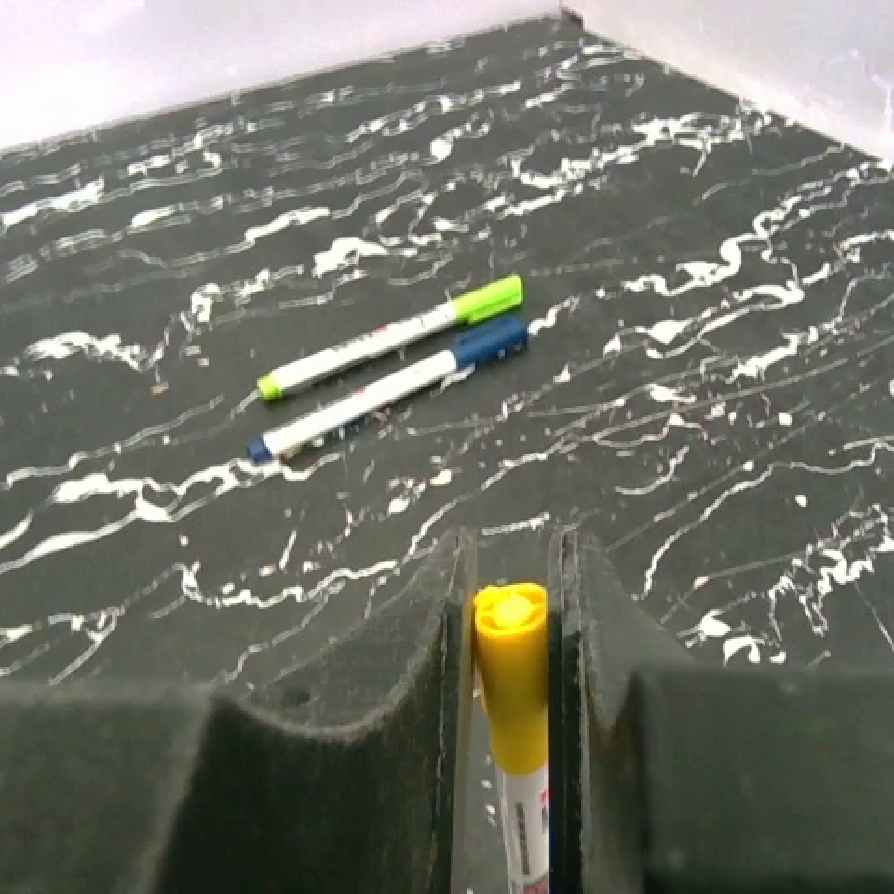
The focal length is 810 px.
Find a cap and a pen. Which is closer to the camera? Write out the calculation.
Cap: at (513, 606), depth ≈ 11.4 cm
Pen: at (496, 298), depth ≈ 40.8 cm
Comparison: 11.4 < 40.8
Closer: cap
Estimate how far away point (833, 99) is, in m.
0.58
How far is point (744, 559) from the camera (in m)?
0.30
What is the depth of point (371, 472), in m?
0.34
